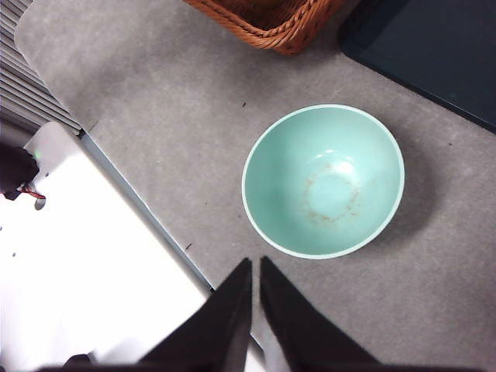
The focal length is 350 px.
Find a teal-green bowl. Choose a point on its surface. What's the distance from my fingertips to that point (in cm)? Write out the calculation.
Where the fingertips would meet: pixel (256, 268), depth ≈ 12.3 cm
Teal-green bowl: pixel (322, 182), depth ≈ 31.0 cm
Ahead = object depth - fingertip depth = 31.0 - 12.3 = 18.7 cm
Right of the fingertips ≈ 6.0 cm
Down from the fingertips ≈ -3.2 cm
Total distance = √(ahead² + right² + down²) = √(18.7² + 6.0² + (-3.2)²) = 19.9 cm
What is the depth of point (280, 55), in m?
0.374
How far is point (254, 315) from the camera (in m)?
0.299
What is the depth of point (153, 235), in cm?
36.2
